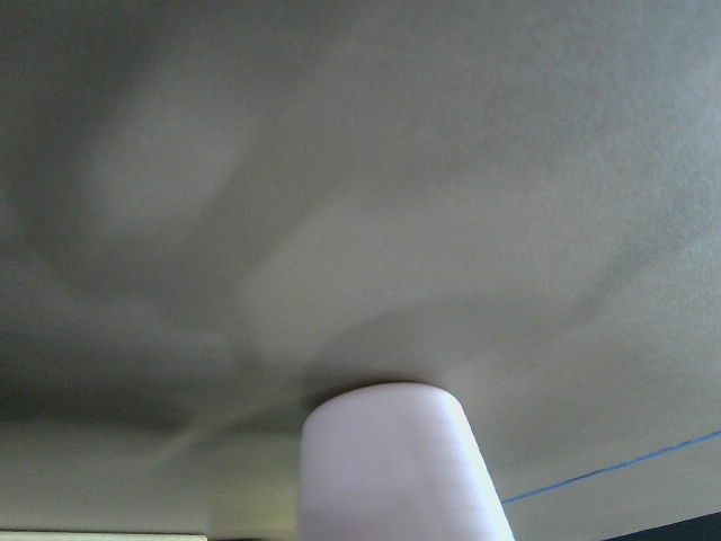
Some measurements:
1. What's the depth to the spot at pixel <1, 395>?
14.7cm
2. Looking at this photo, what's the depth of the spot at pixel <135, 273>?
11.1cm
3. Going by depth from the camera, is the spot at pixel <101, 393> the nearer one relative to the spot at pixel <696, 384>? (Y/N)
Y
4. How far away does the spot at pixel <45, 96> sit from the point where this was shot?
7.5cm
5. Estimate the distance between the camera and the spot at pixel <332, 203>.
10.1cm
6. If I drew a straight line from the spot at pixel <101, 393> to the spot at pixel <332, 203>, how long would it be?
10.2cm
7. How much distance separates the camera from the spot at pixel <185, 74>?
7.5cm
